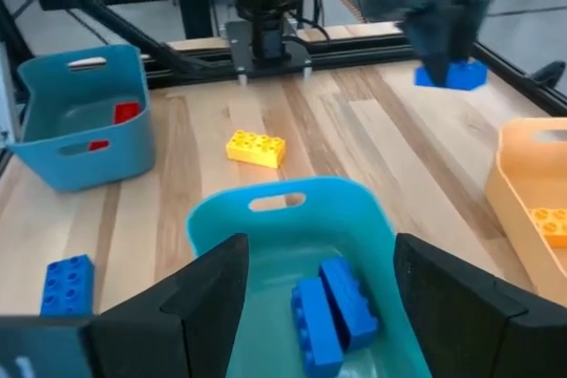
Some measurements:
Up or down, going by the wrist camera, to point the end effector at the blue block @ 317,335? Tell me briefly.

Down, as the camera sees it.

i need the depth for the blue block @ 317,335
(in inches) Tell me briefly.

That's 9.2 inches.

I need to point straight at the blue brick @ 356,324. How much left/right, how much up/down? (in inches) Tell me briefly.

1.4 inches to the right and 4.6 inches down should do it.

Along the approach axis only, how far from the fingertips to the blue brick @ 356,324? (in inches) Tell me briefly.

Approximately 3.8 inches.

